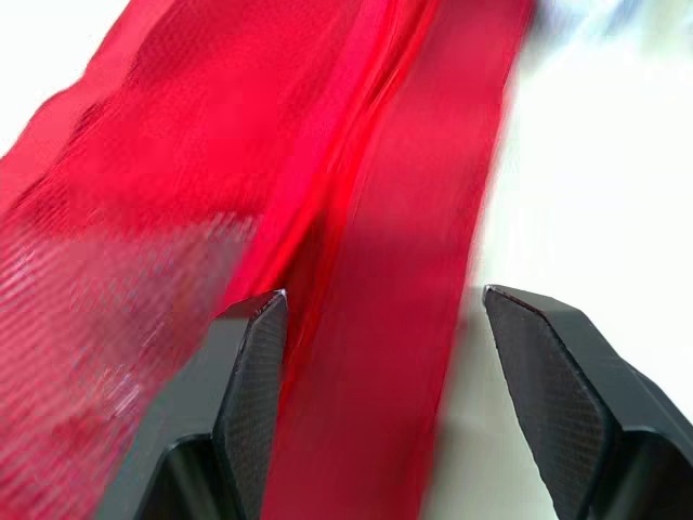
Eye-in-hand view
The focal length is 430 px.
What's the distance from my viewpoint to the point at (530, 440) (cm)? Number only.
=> 8.2
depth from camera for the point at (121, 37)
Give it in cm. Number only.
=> 17.6
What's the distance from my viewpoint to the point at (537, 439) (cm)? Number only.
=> 7.8
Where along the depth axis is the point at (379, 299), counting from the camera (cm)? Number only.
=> 11.1
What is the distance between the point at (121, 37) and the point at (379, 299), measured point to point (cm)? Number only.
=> 16.0
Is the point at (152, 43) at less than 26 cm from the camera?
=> Yes.
